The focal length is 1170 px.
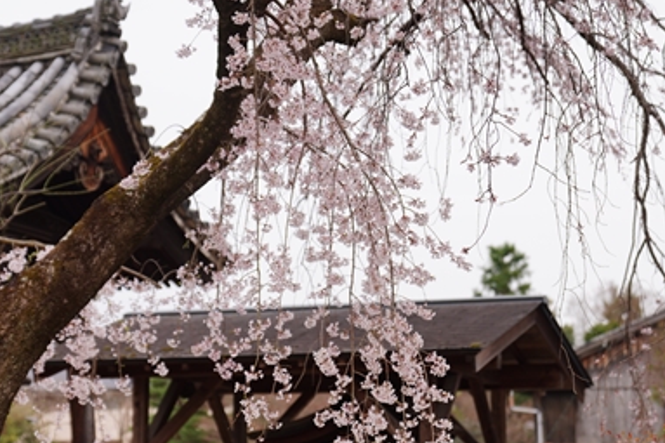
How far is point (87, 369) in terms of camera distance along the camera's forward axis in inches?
306

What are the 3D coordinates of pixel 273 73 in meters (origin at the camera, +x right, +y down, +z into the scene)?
(-0.23, -0.58, 4.64)

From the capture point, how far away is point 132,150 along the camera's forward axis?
10.4 m

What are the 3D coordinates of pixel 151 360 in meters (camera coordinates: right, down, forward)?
(-1.31, 1.01, 8.35)

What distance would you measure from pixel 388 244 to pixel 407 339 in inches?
51.2

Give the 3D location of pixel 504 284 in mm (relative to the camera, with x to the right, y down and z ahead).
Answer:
(4323, 1588, 29908)

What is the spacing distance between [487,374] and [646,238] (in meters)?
4.82

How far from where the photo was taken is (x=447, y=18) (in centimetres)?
549

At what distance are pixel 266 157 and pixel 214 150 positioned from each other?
35.1 inches

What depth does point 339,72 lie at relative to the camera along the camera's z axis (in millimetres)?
5658

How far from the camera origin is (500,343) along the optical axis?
814 centimetres

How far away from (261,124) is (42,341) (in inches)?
49.0

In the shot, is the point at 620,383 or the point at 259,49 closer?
the point at 259,49

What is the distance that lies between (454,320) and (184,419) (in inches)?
88.2

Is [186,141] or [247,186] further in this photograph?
[247,186]

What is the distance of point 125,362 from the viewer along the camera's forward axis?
897 centimetres

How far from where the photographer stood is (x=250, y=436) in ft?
31.0

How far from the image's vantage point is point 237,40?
453cm

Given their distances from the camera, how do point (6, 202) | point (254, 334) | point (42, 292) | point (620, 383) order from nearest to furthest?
1. point (42, 292)
2. point (254, 334)
3. point (6, 202)
4. point (620, 383)

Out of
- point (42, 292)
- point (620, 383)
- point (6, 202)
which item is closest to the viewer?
point (42, 292)

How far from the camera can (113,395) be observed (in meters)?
29.6

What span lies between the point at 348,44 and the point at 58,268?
62.6 inches
